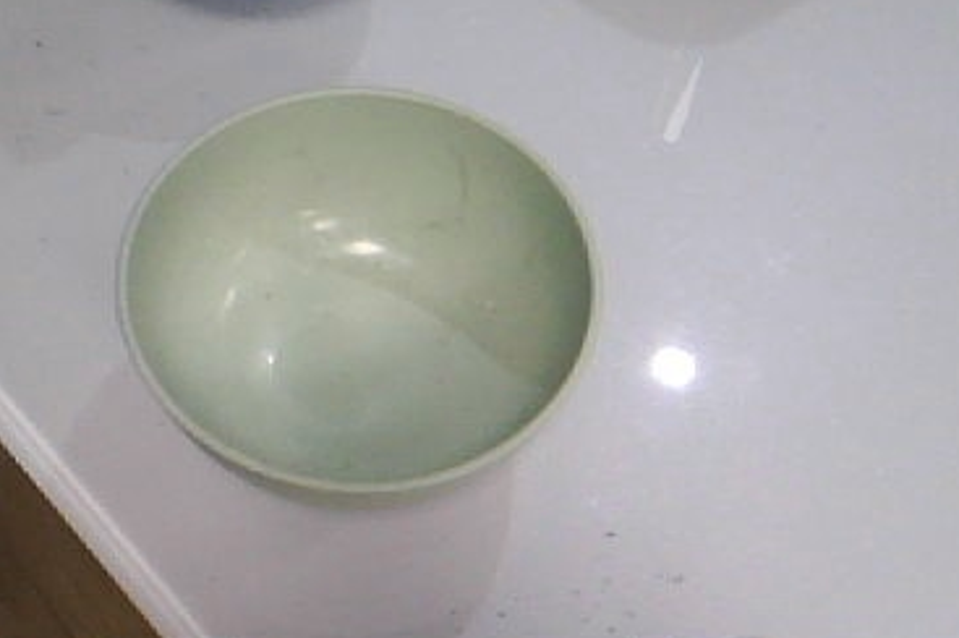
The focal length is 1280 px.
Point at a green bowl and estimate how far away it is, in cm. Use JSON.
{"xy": [356, 294], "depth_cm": 40.1}
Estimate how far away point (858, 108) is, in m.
0.474
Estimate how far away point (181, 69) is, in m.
0.464
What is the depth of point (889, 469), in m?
0.403
